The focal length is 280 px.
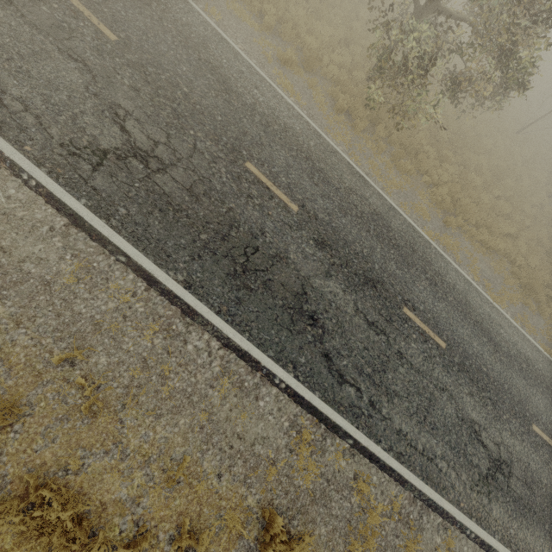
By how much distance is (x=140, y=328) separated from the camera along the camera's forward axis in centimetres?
489

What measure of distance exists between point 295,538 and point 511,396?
319 inches

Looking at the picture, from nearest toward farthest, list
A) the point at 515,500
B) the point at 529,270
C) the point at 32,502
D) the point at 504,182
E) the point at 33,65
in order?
1. the point at 32,502
2. the point at 33,65
3. the point at 515,500
4. the point at 529,270
5. the point at 504,182

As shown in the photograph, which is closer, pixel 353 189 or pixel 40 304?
pixel 40 304

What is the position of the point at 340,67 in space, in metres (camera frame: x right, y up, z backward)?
(2.82, 9.13, -12.09)

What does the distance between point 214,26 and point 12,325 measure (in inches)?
388

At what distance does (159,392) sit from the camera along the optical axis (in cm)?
469

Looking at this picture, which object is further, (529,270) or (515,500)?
(529,270)

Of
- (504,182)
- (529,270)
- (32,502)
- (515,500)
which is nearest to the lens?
(32,502)

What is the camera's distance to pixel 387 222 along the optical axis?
9.03 m

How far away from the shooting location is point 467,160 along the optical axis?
45.7 feet

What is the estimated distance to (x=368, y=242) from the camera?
8156 mm

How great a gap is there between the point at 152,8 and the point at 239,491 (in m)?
11.6

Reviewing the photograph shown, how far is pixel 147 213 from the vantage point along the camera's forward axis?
17.9ft

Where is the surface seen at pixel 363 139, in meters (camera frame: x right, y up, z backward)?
(3.38, 5.27, -10.64)

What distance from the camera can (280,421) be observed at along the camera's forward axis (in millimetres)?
5438

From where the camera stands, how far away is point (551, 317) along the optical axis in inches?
492

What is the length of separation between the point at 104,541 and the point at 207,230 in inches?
202

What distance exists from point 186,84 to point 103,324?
6250 millimetres

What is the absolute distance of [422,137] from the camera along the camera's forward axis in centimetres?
1184

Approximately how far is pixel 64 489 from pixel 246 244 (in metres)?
4.84

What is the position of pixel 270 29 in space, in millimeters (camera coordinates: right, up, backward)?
(-207, 9110, -10211)
